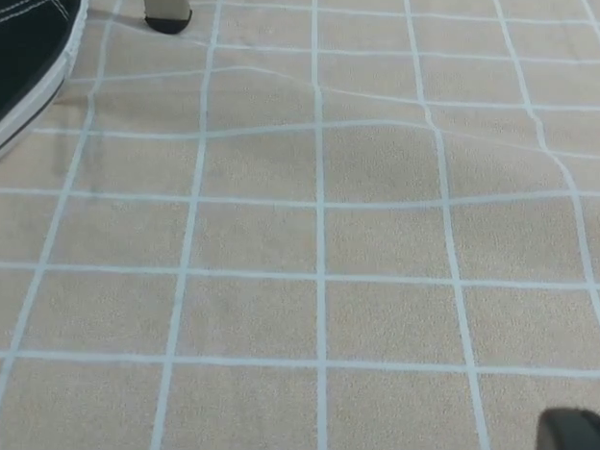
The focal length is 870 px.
* **the surface at <99, 177> ↔ the surface at <261, 86> distance:** 9.9 cm
* **the surface at <143, 7> ↔ the surface at <367, 387> distance:** 29.0 cm
* **the surface at <471, 265> ↔ the surface at <288, 207> distance:** 7.8 cm
* **the surface at <143, 7> camera range:** 49.1 cm
* **the surface at <99, 177> depth value:** 37.2 cm
* **the surface at <471, 265> depth:** 32.9 cm
* **the surface at <261, 86> depth estimate:** 42.8 cm
* **depth to the surface at <288, 207>:** 35.7 cm
